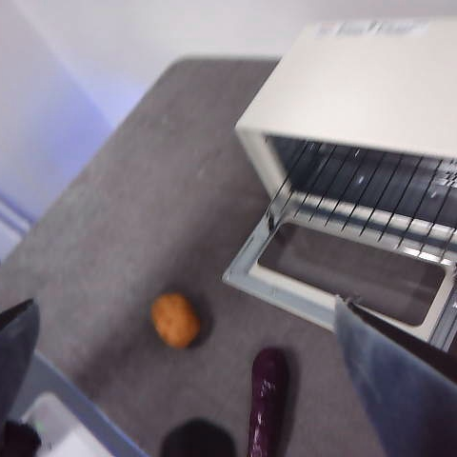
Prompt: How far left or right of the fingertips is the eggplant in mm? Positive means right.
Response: 98

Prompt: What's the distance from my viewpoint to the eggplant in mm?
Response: 534

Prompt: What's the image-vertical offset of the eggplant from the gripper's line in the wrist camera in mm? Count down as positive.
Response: 285

